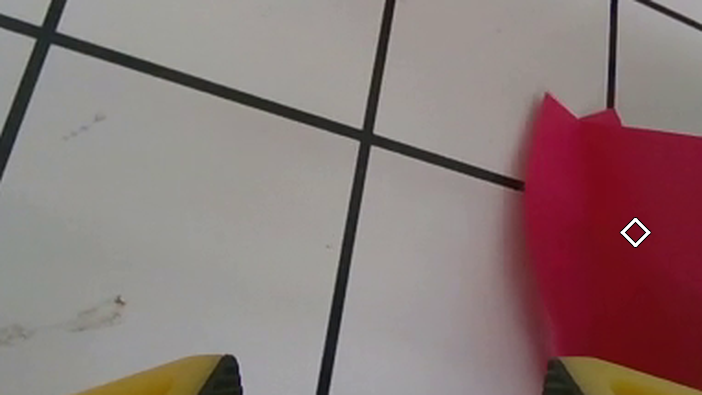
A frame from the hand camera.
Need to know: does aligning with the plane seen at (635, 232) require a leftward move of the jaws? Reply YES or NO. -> NO.
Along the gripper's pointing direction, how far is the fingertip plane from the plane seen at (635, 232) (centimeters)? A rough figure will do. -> 14 centimeters.
